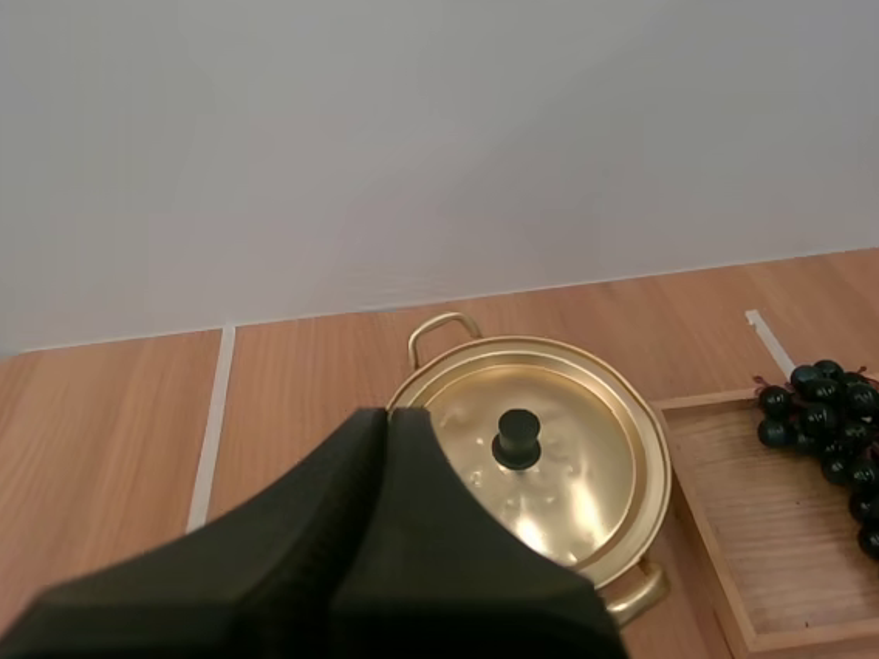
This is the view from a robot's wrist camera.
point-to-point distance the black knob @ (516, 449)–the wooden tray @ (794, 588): 0.19 meters.
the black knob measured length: 0.03 meters.
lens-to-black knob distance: 0.33 meters.
